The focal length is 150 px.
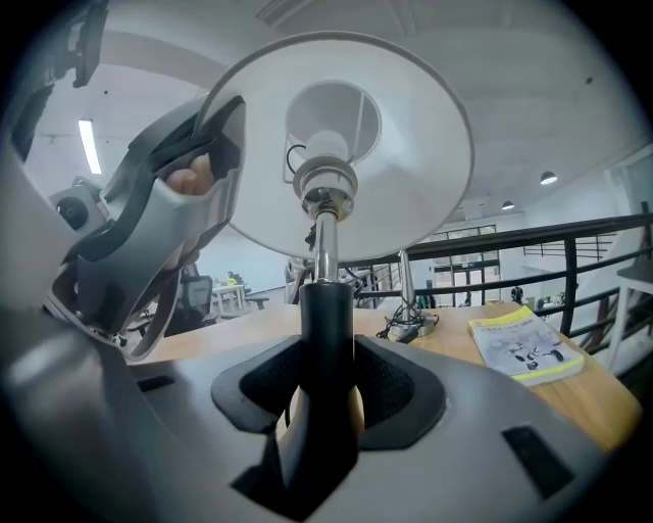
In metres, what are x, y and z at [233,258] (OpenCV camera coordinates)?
(-3.685, -0.085, 5.513)

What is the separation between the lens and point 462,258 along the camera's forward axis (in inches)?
234.49

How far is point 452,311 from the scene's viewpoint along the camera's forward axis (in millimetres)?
451

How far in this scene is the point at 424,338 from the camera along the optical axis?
34.5 centimetres

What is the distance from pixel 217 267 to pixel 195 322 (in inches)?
197.33

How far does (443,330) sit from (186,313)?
166.0cm

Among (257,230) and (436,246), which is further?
(436,246)

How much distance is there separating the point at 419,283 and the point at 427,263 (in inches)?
40.61

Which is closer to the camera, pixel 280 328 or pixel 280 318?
pixel 280 328

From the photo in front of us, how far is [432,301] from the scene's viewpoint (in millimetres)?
6667

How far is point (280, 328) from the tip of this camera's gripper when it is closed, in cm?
56.3

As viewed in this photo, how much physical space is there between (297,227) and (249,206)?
5.5cm

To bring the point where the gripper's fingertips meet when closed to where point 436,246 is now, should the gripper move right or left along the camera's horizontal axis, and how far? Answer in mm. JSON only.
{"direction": "right", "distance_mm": 517}

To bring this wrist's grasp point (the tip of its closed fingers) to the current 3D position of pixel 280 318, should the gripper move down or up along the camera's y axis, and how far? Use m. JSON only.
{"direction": "down", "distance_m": 0.229}

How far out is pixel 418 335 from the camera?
360 millimetres

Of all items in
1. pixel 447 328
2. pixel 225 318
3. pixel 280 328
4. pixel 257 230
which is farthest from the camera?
pixel 225 318

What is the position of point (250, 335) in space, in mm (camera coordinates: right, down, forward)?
(-296, 287, 527)

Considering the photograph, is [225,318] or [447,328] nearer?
[447,328]

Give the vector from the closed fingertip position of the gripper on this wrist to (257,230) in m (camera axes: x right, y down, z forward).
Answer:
(-0.066, -0.085, 0.047)

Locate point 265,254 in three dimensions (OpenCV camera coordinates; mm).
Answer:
(-2714, -276, 6553)

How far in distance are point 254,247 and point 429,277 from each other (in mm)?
7992

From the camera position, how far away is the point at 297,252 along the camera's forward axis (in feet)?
0.549

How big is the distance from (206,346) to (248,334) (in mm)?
163

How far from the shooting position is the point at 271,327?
1.990 ft

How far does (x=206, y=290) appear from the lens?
1125 mm

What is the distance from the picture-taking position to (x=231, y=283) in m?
3.321

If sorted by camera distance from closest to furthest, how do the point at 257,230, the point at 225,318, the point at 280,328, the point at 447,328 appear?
the point at 257,230
the point at 447,328
the point at 280,328
the point at 225,318
